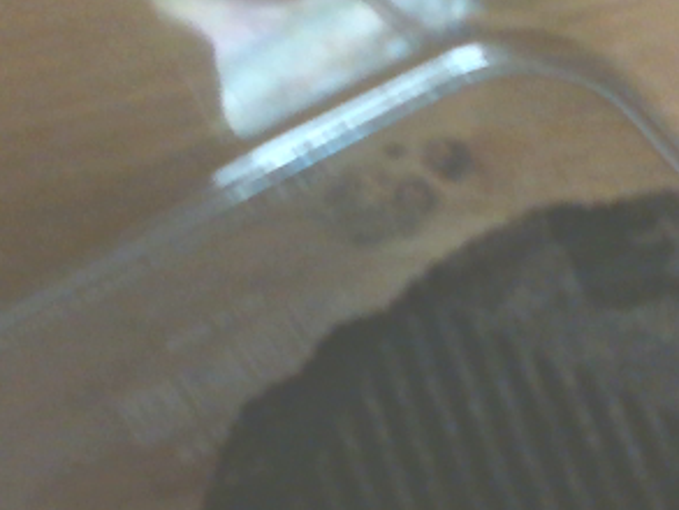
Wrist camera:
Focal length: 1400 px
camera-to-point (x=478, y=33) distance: 0.239 m
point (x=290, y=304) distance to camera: 0.217 m
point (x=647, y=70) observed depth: 0.236 m
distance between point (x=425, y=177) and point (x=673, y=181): 0.040 m
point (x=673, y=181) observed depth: 0.227 m
